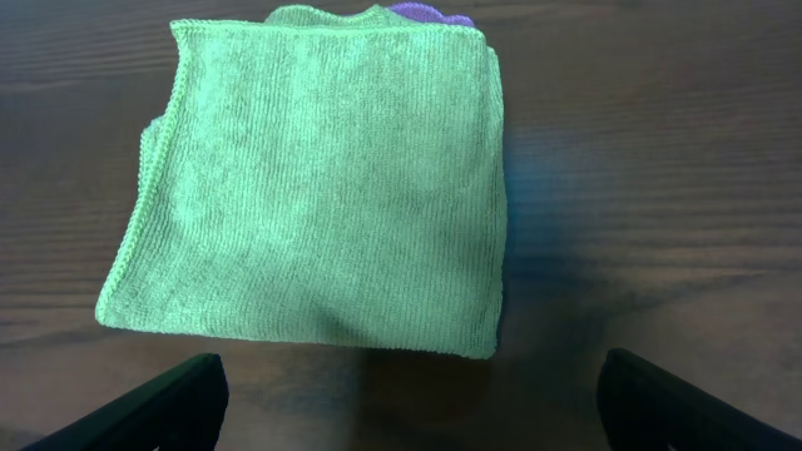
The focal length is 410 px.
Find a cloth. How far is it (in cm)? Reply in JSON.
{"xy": [318, 223], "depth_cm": 15.8}
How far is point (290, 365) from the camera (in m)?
0.179
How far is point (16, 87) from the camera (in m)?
0.309
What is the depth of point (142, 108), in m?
0.275
